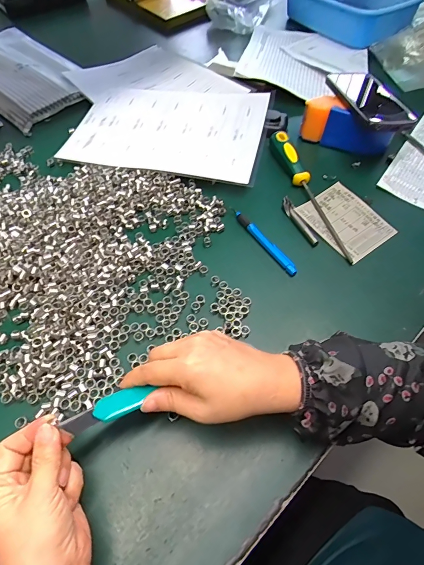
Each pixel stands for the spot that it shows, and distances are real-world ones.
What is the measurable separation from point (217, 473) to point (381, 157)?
20.32 inches

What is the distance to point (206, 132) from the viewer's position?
55.9 centimetres

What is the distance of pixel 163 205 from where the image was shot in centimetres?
48.9

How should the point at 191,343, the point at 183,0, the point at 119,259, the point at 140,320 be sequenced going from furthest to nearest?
1. the point at 183,0
2. the point at 119,259
3. the point at 140,320
4. the point at 191,343

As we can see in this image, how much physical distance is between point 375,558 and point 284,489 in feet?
0.270

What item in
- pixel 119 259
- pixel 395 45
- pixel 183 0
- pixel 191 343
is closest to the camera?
pixel 191 343

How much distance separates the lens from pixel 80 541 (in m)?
0.254

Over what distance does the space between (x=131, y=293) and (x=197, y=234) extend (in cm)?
11.7

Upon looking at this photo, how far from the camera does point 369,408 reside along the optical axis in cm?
29.0

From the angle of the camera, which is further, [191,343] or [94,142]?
[94,142]

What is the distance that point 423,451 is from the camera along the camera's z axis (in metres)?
0.311

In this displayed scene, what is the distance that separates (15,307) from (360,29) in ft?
2.769

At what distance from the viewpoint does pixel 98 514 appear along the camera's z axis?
0.298m

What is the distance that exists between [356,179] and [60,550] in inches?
22.43

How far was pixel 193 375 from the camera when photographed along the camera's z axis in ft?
0.886

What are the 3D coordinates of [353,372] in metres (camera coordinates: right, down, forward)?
(0.113, 0.072, 0.283)

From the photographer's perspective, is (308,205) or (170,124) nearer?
(308,205)

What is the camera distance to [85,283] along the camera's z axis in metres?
0.410

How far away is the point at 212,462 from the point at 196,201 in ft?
1.066

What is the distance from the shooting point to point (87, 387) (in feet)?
1.148

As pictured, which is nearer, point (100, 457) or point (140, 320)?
point (100, 457)

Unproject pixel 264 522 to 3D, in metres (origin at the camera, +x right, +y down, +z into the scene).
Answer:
(0.043, 0.198, 0.295)

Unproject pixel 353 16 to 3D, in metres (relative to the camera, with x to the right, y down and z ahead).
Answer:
(0.302, -0.570, 0.743)
